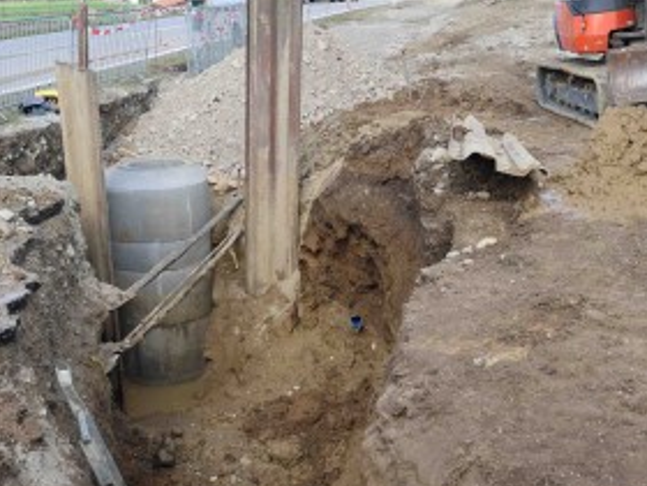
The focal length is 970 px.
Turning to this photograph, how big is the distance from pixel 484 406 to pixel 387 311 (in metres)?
4.12

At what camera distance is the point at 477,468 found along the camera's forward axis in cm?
478

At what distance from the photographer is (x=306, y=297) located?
33.8 feet

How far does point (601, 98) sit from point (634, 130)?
2107 mm

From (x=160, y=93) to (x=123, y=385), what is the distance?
718cm

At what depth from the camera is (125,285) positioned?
9898mm

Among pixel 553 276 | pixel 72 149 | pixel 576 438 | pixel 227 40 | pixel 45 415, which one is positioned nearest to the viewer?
pixel 576 438

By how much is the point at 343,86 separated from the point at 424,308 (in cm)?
883

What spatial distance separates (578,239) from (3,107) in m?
8.26

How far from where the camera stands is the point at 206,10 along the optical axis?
1862cm

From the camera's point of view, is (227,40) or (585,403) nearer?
(585,403)

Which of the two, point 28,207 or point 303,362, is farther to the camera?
point 303,362

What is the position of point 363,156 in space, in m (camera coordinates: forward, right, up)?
(10.53, 0.42, 0.92)

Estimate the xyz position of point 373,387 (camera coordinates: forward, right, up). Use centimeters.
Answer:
(873, 44, -130)

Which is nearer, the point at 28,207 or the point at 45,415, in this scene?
the point at 45,415

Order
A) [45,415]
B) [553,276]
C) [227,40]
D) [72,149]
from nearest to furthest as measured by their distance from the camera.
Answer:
[45,415] → [553,276] → [72,149] → [227,40]

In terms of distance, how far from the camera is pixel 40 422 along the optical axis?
18.2 ft

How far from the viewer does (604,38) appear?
457 inches

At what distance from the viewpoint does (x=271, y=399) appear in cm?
951

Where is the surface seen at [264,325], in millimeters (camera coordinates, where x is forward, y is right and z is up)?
(10218, -626, -869)

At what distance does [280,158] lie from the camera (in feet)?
32.5

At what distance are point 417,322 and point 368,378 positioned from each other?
9.29 ft

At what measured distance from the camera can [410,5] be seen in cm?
3951
